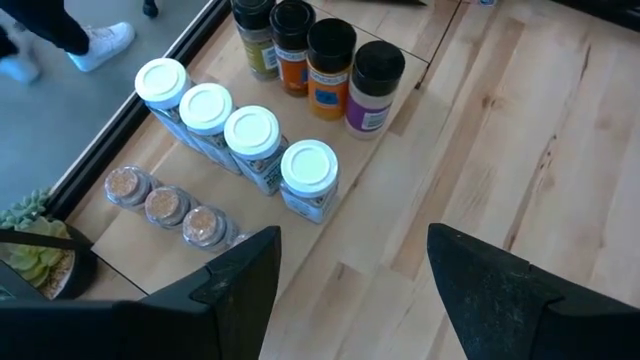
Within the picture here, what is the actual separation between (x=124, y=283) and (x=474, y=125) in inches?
18.91

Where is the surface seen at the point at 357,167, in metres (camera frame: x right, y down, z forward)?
(0.040, -0.017, 0.370)

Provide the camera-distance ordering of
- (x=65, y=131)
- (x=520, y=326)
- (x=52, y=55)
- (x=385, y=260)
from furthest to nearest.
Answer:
(x=52, y=55) > (x=65, y=131) > (x=385, y=260) > (x=520, y=326)

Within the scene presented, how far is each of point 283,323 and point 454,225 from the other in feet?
0.762

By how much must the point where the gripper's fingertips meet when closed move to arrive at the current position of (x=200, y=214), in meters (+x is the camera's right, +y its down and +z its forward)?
(-0.119, 0.010, 0.180)

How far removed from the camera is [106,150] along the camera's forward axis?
1.346 feet

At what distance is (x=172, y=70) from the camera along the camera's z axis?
28.2cm

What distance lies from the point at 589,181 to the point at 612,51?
22.2 centimetres

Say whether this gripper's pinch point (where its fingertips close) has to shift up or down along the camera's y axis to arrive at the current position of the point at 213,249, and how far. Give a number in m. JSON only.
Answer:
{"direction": "down", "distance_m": 0.046}

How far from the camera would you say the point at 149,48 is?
4.744ft

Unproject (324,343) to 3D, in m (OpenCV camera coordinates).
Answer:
(0.002, 0.177, 0.354)

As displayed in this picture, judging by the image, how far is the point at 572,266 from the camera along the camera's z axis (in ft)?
1.243

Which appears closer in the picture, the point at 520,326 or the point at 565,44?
the point at 520,326

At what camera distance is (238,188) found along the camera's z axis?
361mm

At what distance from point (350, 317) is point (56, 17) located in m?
1.499

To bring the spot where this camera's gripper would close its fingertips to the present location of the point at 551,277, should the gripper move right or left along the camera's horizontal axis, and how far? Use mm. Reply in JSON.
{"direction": "right", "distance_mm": 38}

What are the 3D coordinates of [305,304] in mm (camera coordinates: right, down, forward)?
(-19, 138, 366)

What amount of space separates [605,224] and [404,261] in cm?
25.6

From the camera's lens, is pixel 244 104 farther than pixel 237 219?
Yes

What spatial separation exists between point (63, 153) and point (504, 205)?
1.572m

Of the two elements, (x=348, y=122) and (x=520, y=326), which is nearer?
(x=520, y=326)

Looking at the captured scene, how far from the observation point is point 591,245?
38.7cm

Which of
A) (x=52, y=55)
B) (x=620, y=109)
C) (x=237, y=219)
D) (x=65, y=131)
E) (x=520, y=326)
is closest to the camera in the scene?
(x=520, y=326)

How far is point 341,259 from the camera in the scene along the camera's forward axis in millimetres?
381

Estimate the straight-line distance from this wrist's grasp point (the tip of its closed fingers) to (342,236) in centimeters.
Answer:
28.5

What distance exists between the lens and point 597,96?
1.485ft

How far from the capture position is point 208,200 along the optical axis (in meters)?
0.357
